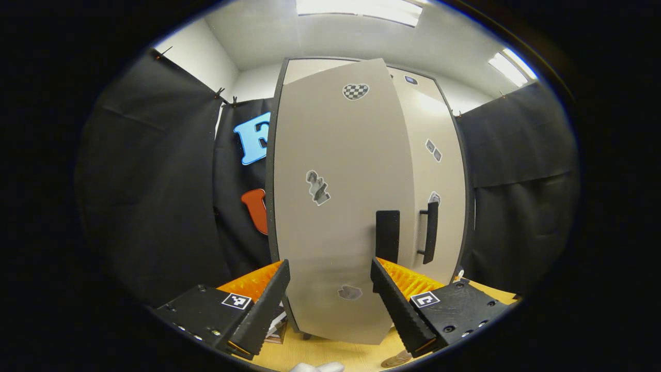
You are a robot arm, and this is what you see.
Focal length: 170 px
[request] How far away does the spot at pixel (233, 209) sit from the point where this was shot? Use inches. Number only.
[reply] 31.7
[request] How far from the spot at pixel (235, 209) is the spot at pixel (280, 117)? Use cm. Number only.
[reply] 73.9
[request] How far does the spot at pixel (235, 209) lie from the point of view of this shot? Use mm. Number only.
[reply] 809
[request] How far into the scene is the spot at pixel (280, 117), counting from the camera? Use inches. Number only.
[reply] 11.7
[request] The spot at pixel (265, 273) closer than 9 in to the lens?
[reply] yes
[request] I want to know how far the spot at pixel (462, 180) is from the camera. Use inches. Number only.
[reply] 12.1
